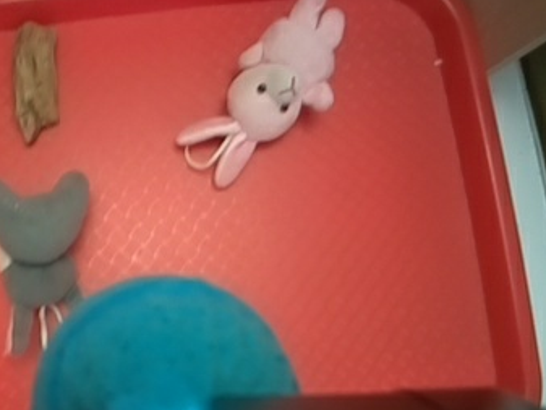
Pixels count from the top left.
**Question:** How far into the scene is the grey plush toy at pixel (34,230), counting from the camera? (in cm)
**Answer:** around 23.3 cm

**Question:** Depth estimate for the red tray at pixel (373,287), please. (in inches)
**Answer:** around 12.3 in

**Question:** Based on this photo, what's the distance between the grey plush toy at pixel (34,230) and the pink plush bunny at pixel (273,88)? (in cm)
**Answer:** around 14.4 cm

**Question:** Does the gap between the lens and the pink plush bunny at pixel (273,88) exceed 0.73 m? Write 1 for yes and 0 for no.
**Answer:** 0

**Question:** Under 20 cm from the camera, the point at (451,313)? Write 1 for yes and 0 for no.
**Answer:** 0

